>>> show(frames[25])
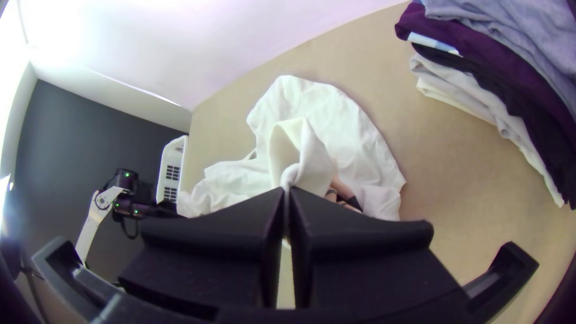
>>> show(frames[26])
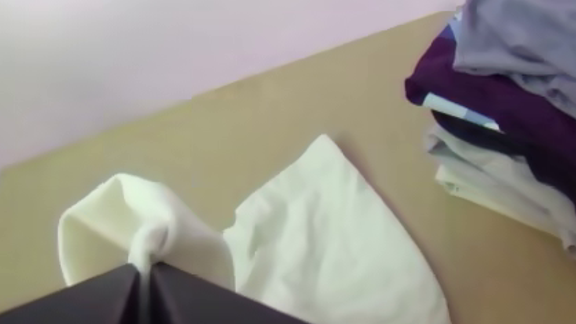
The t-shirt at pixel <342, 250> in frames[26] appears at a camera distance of seventeen inches.
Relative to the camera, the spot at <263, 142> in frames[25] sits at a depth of seventeen inches.
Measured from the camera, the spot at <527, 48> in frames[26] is eleven inches away.
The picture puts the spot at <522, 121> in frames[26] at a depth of eleven inches.
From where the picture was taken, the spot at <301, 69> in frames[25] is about eighteen inches away.
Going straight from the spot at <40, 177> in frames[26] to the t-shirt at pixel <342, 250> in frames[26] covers twenty-three inches.
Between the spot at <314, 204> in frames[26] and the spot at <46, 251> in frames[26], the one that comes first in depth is the spot at <314, 204> in frames[26].
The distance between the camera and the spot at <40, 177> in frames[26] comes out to thirty inches.
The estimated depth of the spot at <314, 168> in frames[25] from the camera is five inches.
